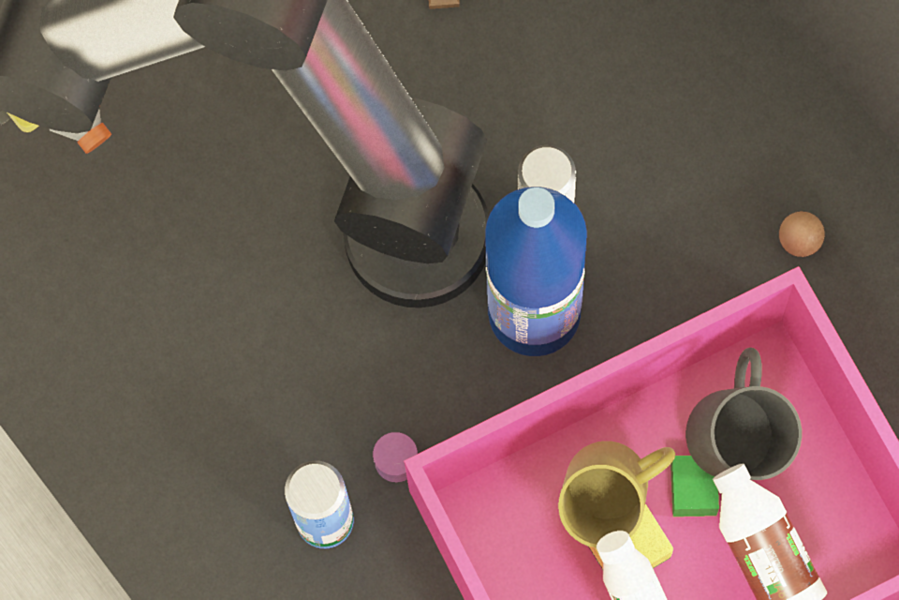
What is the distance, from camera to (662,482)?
243.0 cm

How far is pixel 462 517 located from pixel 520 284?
274mm

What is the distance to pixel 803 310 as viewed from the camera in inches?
93.50

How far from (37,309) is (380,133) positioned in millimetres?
486

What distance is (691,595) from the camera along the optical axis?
7.867 ft

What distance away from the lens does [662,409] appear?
96.49 inches

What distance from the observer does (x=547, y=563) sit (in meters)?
2.410

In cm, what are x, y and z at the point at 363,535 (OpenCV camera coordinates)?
(-8.0, 21.9, 242.6)

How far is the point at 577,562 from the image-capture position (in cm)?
241.0

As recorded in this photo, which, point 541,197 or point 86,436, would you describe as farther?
point 86,436

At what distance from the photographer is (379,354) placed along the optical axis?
8.126ft

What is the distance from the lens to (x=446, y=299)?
2479 millimetres

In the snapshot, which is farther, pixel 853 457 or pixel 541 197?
pixel 853 457

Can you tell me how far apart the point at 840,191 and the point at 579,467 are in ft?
1.391

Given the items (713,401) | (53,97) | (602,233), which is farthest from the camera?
(602,233)

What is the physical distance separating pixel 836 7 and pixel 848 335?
12.19 inches

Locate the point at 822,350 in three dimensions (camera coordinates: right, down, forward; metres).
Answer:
(0.340, 0.046, 2.373)

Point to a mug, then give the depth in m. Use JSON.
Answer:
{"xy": [608, 489], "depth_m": 2.375}
